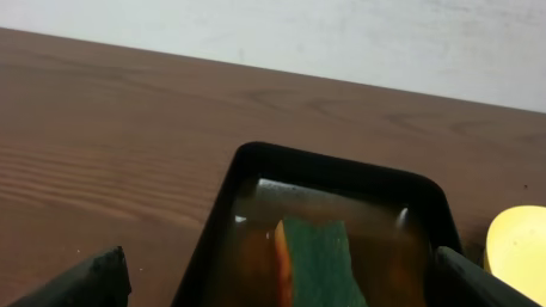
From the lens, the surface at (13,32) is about 57.4 centimetres away.
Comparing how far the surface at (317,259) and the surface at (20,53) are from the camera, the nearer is the surface at (317,259).
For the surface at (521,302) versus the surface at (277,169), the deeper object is the surface at (277,169).
